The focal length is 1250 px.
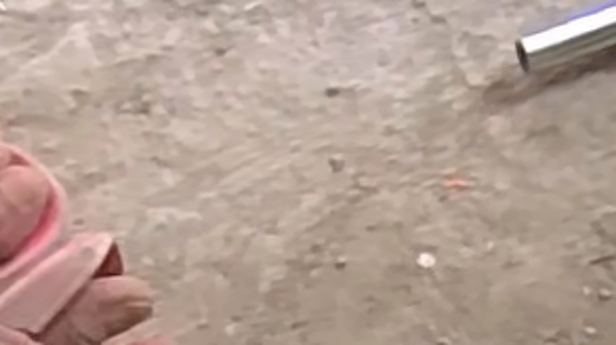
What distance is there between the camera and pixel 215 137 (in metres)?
0.610

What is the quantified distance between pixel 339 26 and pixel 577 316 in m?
0.186

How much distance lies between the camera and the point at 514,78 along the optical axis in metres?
0.621

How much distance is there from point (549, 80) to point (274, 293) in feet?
0.577

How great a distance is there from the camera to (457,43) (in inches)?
24.70

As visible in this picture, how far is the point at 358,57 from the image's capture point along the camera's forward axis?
62.3cm

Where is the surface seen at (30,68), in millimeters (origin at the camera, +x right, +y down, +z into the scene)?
(-133, -50, 623)

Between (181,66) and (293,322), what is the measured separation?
0.459 ft

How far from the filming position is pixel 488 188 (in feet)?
1.970

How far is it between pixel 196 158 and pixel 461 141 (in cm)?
12.8

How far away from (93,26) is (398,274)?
0.194 m

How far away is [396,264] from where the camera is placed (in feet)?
1.926

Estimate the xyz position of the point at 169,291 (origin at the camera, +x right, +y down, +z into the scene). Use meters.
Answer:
(-0.064, 0.055, 0.583)

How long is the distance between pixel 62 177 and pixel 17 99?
4.5cm

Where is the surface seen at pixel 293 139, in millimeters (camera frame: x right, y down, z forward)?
(-7, -16, 610)

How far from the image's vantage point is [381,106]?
0.618 metres

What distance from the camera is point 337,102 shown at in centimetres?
61.7

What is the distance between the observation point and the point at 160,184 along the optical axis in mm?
599
